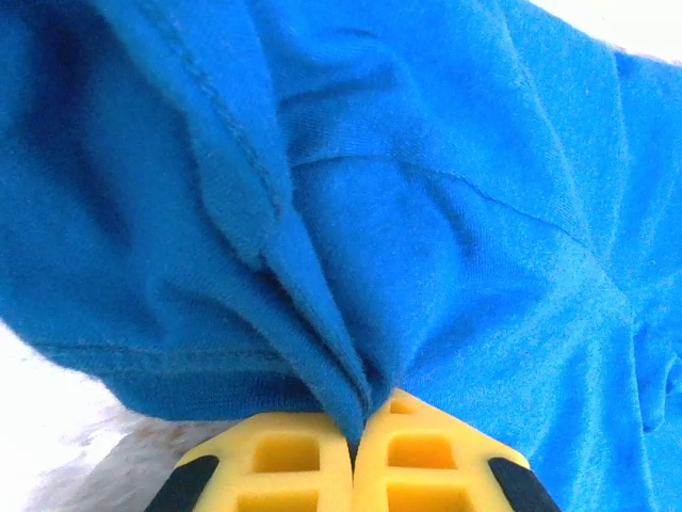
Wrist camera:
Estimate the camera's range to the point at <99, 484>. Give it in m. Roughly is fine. 0.12m
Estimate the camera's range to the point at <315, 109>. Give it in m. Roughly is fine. 0.09m
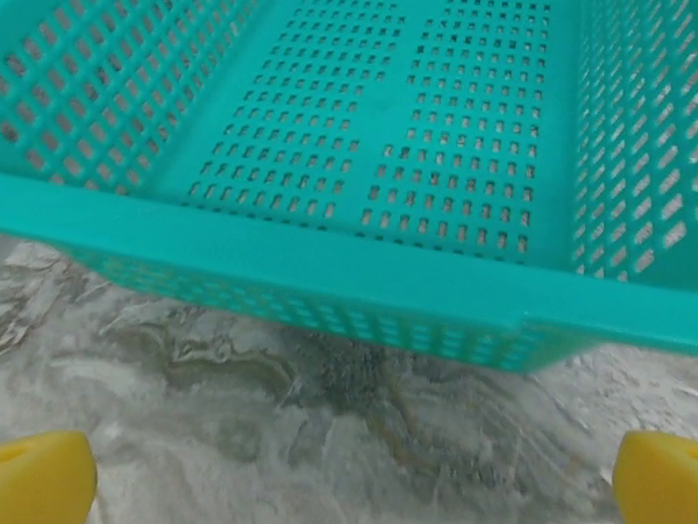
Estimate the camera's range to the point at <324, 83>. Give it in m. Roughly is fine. 0.32m
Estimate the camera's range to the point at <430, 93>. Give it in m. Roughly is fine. 0.30m
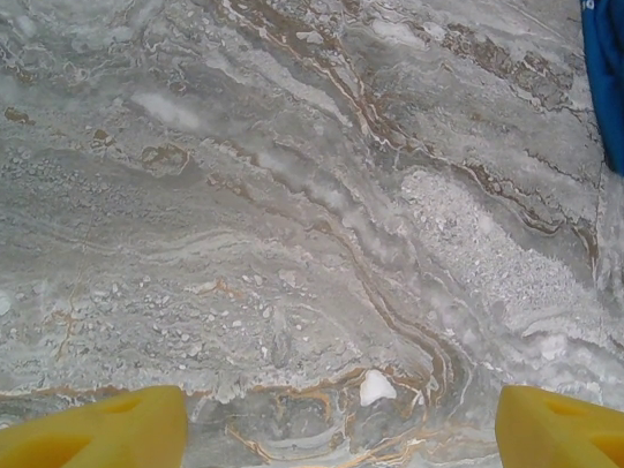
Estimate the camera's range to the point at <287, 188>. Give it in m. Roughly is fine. 0.24m
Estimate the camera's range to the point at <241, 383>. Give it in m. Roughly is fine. 0.22m
